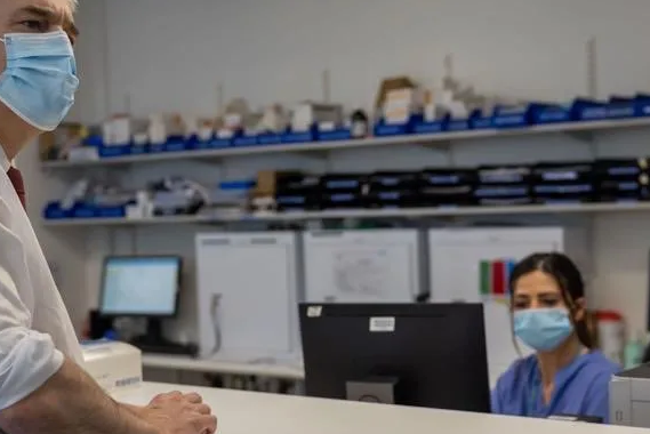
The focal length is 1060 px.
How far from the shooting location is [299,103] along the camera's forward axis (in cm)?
527

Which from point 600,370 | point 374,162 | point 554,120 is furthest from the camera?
point 374,162

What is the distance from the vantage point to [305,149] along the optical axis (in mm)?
5232

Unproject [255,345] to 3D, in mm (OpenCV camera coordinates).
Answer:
(-347, 641, 5239)

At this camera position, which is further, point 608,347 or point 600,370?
point 608,347

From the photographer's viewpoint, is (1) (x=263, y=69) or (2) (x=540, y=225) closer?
(2) (x=540, y=225)

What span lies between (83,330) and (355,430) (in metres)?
4.68

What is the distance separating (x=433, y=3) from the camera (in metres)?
5.14

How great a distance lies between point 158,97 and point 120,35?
480 mm

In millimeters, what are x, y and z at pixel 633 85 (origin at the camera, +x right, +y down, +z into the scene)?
(1306, -560, 4670)

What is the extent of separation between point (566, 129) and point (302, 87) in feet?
5.14

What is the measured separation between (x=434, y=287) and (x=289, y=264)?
0.74 meters

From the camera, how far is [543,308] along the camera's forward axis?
9.97 feet

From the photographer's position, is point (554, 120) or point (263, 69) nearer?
point (554, 120)

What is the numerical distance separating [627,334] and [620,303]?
14 cm

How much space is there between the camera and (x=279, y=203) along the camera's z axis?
515 cm

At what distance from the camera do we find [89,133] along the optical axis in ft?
19.4

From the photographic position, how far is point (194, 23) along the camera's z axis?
19.4 ft

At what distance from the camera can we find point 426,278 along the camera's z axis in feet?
16.0

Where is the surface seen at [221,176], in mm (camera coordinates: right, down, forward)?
(-575, -224, 5818)

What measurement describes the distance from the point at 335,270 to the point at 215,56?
1.56 meters

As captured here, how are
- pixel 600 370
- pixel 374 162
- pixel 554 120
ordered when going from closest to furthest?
1. pixel 600 370
2. pixel 554 120
3. pixel 374 162

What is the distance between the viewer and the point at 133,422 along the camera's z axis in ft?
4.49
